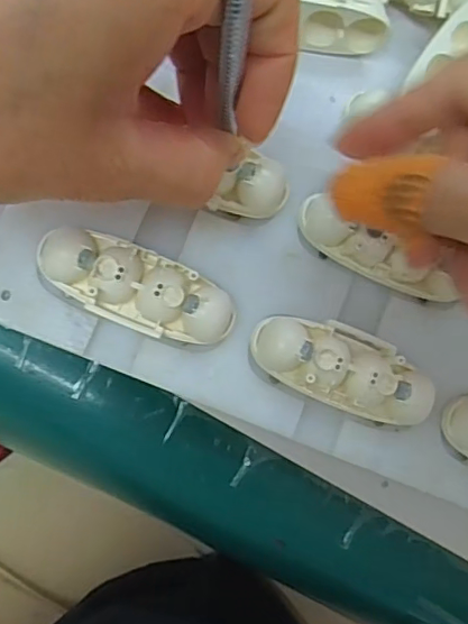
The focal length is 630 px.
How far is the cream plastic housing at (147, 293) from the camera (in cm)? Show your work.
Opposite edges: (38, 248), (232, 327)
True span ≈ 6.6 cm
Span in pixels = √((232 - 38)² + (327 - 248)²) = 209 px
Distance from the camera = focal length · true span / span in pixels = 630 · 6.6 / 209 = 19.9 cm
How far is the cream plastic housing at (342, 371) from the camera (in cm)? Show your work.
Opposite edges: (253, 331), (433, 406)
True span ≈ 6.5 cm
Span in pixels = √((433 - 253)² + (406 - 331)²) = 195 px
Distance from the camera = focal length · true span / span in pixels = 630 · 6.5 / 195 = 21.0 cm
